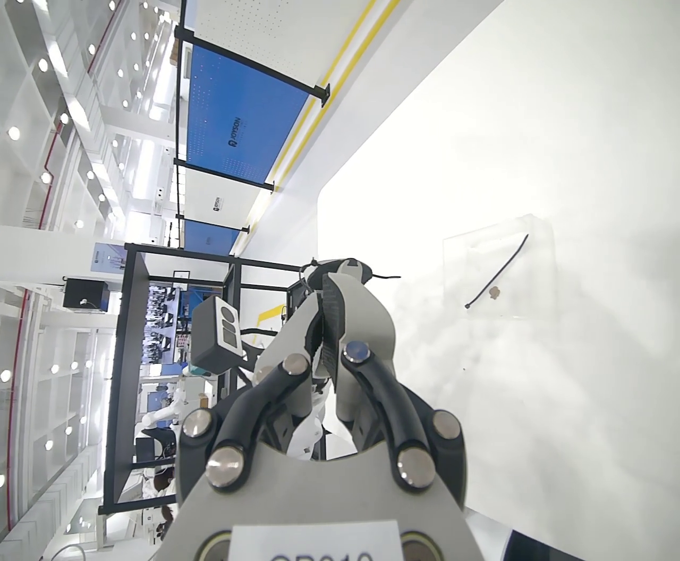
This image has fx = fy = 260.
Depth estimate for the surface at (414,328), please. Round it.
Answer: 38 centimeters.
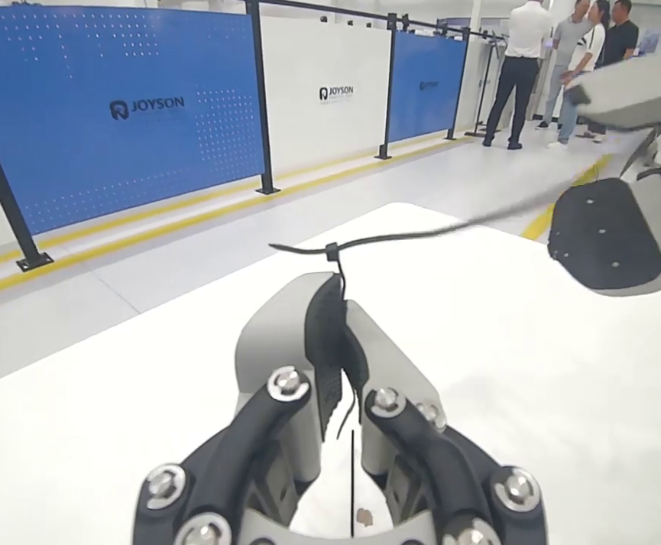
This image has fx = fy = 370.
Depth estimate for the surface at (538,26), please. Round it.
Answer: 327 centimeters.
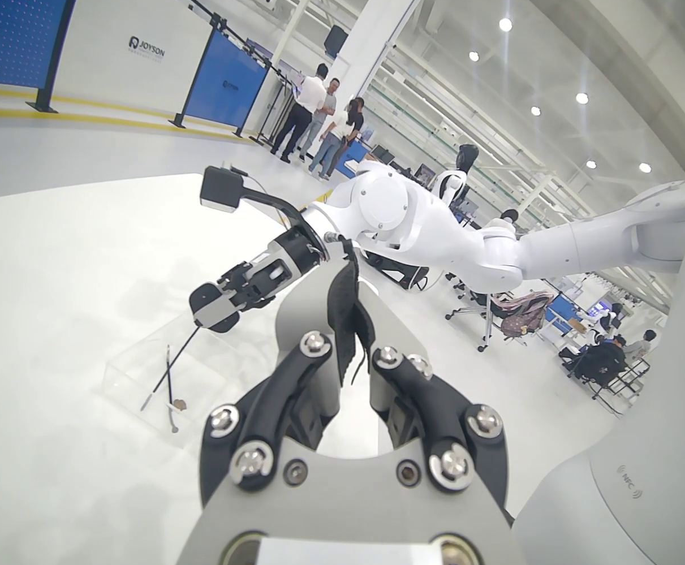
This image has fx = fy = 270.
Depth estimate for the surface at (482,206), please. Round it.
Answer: 509 centimeters.
